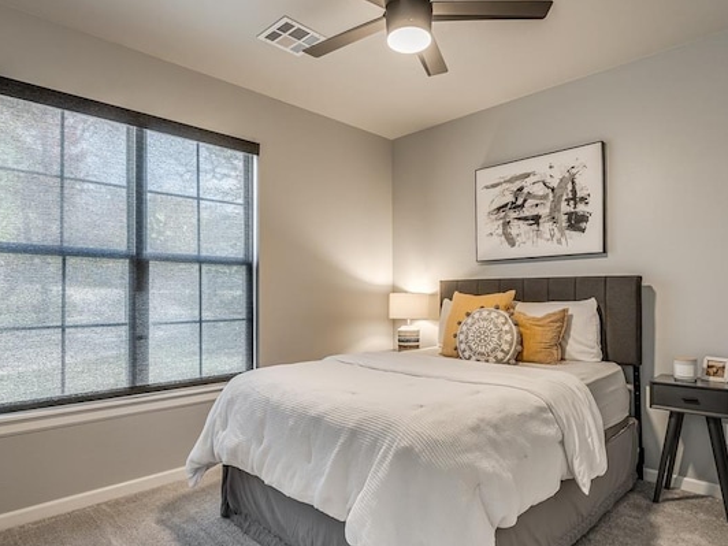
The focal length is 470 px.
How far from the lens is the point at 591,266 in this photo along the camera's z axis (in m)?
3.35

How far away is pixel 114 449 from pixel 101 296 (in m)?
0.93

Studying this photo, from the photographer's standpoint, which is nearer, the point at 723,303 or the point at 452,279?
the point at 723,303

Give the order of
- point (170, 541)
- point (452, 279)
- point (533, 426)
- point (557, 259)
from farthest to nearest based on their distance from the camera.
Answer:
point (452, 279) → point (557, 259) → point (170, 541) → point (533, 426)

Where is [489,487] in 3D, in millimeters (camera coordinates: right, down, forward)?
(405, 694, 1504)

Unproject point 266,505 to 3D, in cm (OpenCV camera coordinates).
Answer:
(-46, 109, 219)

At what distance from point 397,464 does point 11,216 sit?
2455mm

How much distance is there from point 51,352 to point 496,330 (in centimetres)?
261

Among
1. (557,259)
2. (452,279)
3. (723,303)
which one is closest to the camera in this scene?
(723,303)

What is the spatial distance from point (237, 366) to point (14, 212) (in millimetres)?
1686

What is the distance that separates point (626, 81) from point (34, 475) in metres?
4.34

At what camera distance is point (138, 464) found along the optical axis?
9.65ft

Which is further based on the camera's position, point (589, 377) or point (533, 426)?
point (589, 377)

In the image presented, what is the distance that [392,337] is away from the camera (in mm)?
4715

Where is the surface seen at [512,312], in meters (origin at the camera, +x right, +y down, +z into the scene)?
(1.01, 0.27, 3.19)

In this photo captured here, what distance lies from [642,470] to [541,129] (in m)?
2.49

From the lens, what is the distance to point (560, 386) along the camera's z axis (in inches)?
84.7

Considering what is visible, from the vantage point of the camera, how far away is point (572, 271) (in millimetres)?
3448

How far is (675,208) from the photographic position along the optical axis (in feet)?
9.73

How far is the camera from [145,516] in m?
2.56

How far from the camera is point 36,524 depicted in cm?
249

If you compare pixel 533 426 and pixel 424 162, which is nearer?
pixel 533 426

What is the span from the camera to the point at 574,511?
2.10 meters
